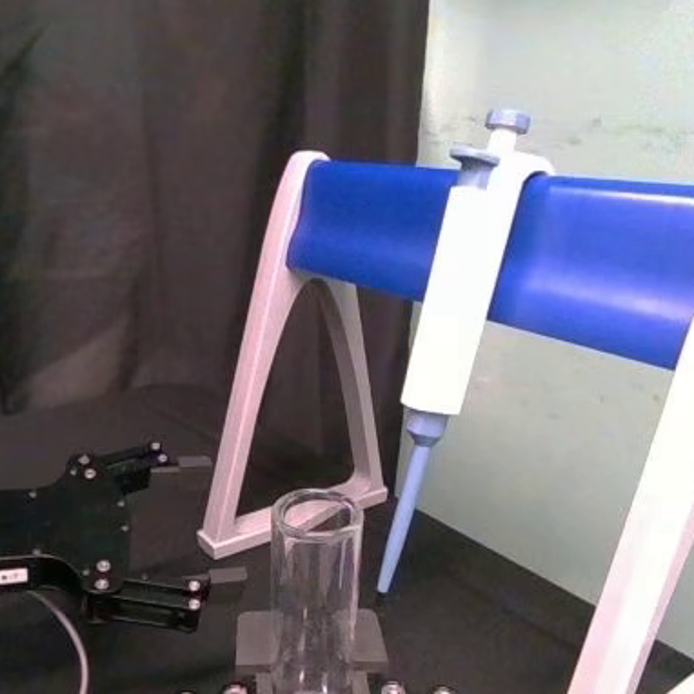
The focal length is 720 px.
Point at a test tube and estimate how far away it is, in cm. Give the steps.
Position in the image: (317, 525)
Edge pixels: (277, 633), (353, 634)
Span in the image = sqrt((353 - 277)**2 + (634 - 633)**2) = 76 px
True span ~ 1.5 cm
Distance from the camera = focal length * true span / span in the image = 720 * 1.5 / 76 = 14.2 cm
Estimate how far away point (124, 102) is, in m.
0.715
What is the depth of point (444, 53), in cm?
80.6
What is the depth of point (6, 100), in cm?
66.2
